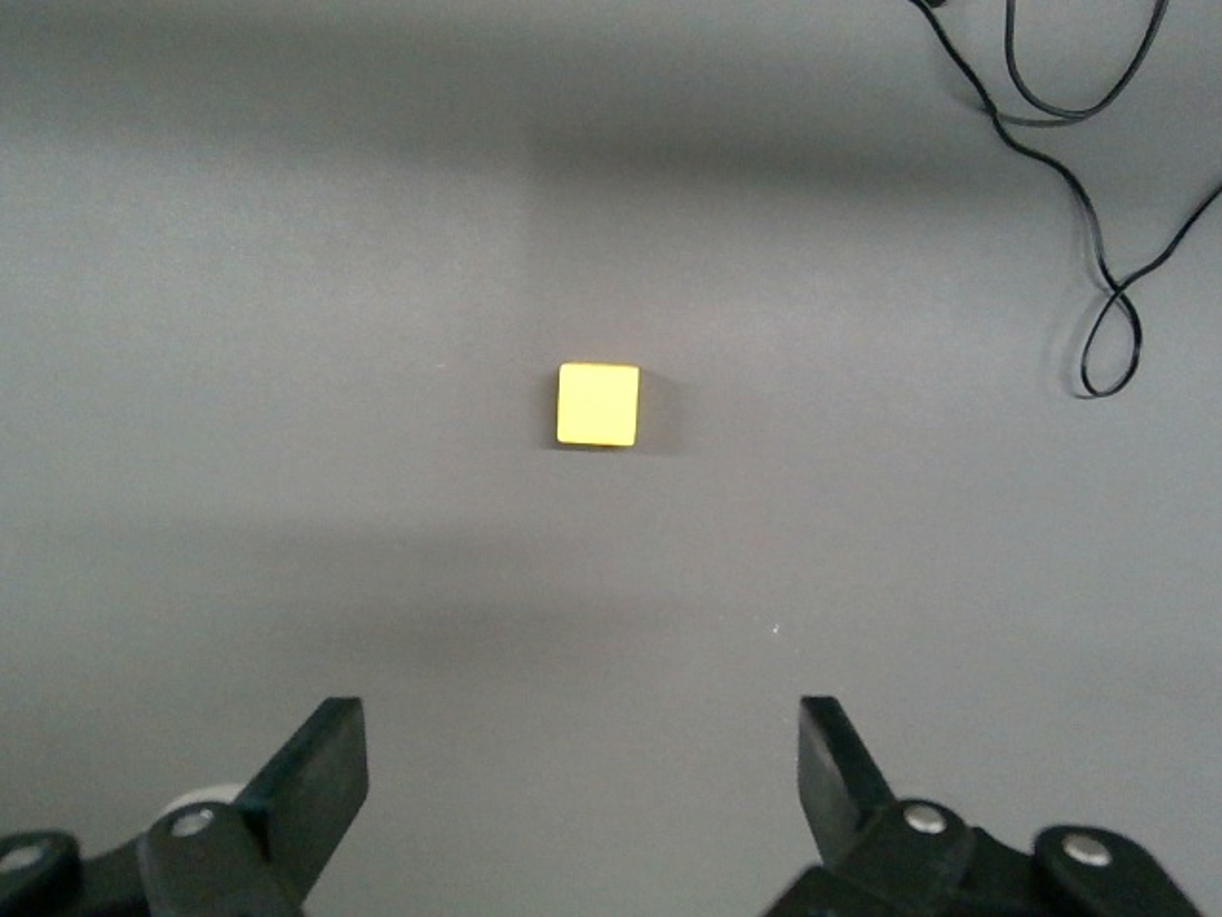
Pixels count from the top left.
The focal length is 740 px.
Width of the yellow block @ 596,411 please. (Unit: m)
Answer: 0.051 m
